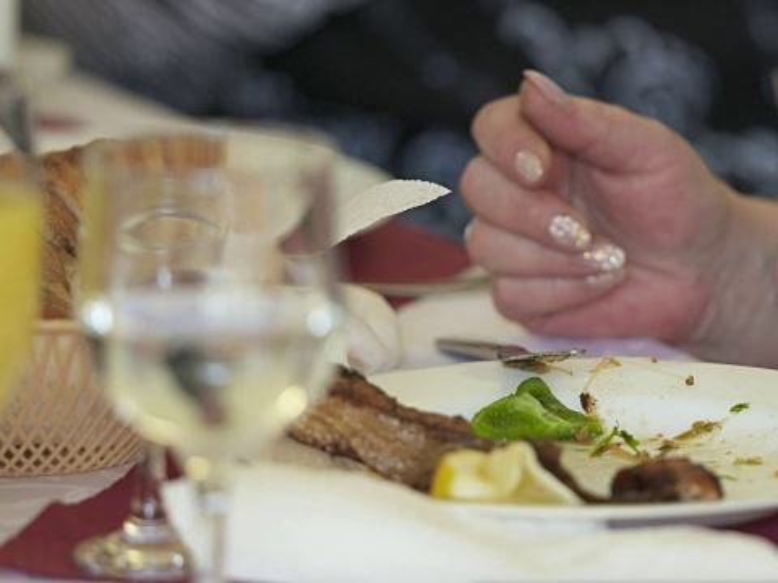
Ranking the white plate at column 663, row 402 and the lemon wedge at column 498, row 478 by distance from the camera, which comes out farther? The white plate.
